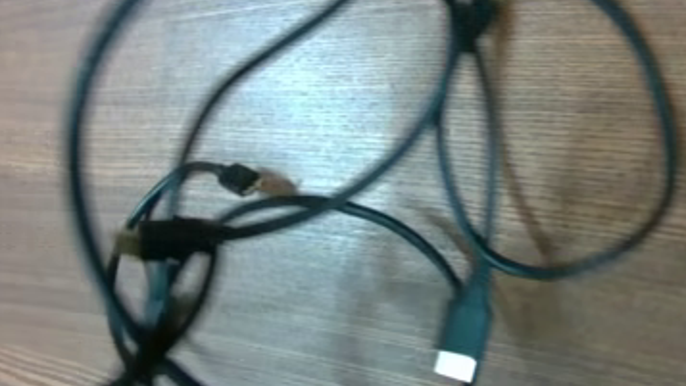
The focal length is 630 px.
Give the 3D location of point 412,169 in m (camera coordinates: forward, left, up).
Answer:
(0.307, -0.035, 0.011)

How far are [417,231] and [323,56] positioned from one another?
107mm

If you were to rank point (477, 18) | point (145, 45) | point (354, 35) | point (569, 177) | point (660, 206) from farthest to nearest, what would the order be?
point (145, 45) > point (354, 35) > point (477, 18) > point (569, 177) > point (660, 206)

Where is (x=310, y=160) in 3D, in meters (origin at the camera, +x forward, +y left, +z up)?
(0.338, 0.016, 0.017)

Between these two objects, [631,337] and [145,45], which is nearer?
[631,337]

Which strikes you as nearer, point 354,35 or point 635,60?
point 635,60

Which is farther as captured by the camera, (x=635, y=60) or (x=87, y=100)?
(x=87, y=100)

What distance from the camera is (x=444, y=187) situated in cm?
29.7

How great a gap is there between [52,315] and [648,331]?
37.5cm

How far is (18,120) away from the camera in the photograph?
0.468 meters

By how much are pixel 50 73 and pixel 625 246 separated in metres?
0.384

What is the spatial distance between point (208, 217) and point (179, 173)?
34mm

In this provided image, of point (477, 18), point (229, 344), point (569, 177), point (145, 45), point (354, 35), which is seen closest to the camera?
point (569, 177)

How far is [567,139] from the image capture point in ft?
0.875

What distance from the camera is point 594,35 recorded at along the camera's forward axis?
263mm

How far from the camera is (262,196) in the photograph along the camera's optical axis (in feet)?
1.163

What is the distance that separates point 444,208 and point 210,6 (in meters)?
0.188

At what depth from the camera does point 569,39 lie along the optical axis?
0.269m

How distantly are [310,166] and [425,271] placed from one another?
86 mm

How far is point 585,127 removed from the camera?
0.263 metres

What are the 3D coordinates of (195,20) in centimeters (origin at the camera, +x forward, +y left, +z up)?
(38.7, 8.4, 10.0)

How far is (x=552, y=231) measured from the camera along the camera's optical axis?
268 mm

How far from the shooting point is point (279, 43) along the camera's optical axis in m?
0.353
